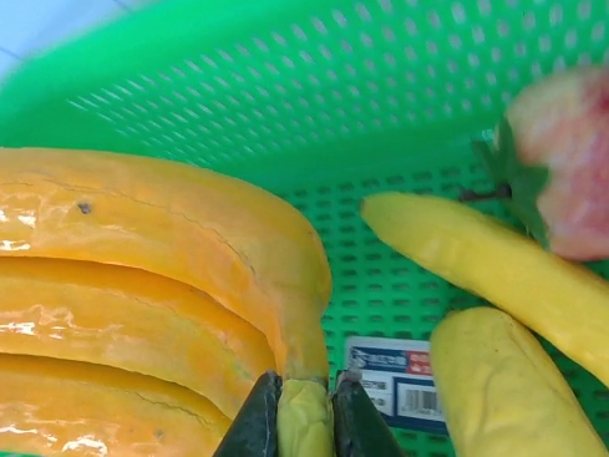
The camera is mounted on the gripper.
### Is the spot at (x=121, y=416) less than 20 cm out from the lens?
yes

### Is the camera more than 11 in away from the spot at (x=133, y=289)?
no

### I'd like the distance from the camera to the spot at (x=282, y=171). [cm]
Depth: 23.9 cm.

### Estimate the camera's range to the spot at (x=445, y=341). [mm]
Roughly 162 mm from the viewpoint.

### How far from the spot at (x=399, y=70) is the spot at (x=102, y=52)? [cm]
Best guess: 10.8 cm.

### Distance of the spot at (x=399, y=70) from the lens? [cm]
16.8 cm or so.

